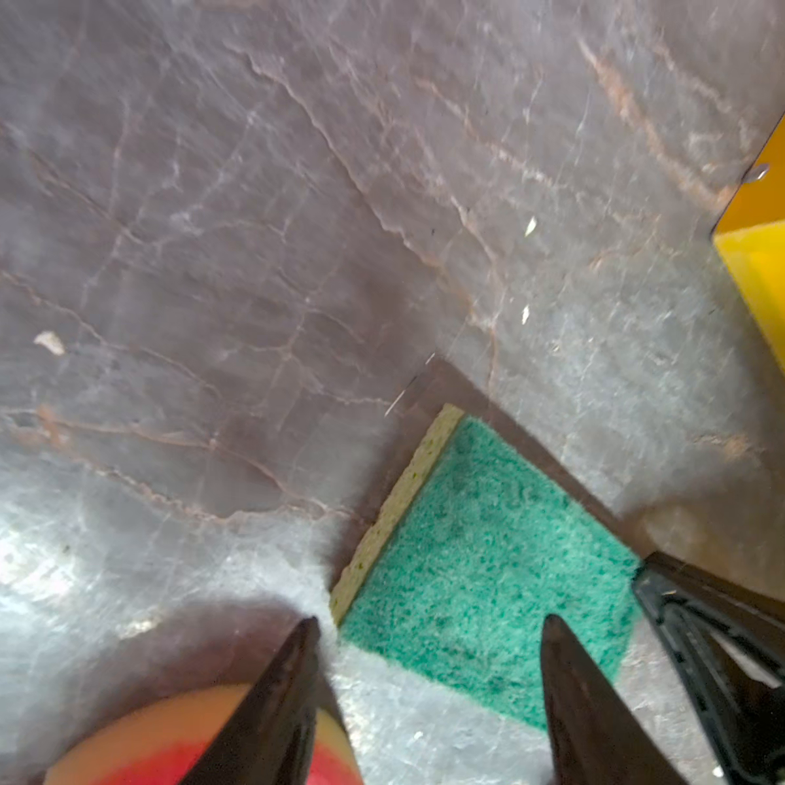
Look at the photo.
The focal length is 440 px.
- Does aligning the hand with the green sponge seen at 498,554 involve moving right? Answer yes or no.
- yes
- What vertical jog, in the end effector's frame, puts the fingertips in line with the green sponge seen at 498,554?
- down by 2.0 cm
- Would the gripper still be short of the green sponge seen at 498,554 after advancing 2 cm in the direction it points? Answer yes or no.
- yes
